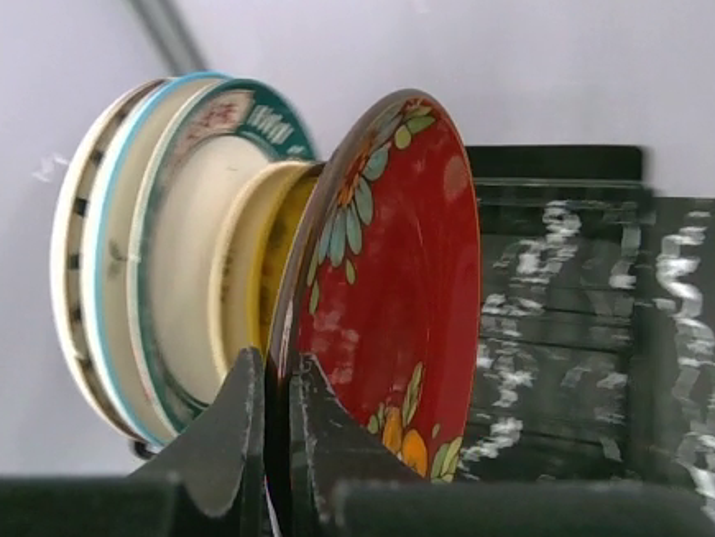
> Is point (536,135) at less than 40 cm from the camera?
No
> How far away does the red plate seen at (400,293) sit from the point where this was shot?
About 20.8 cm
> how far is the red plate seen at (400,293) from point (372,427) in real life
About 4.3 cm
> How far is point (372,427) from where the picture was taken?
About 19.9 cm
> Find the distance between point (604,150) and the camera.
About 61.2 cm
> Assess if point (516,396) is at a larger distance from the camera than point (410,270).
Yes
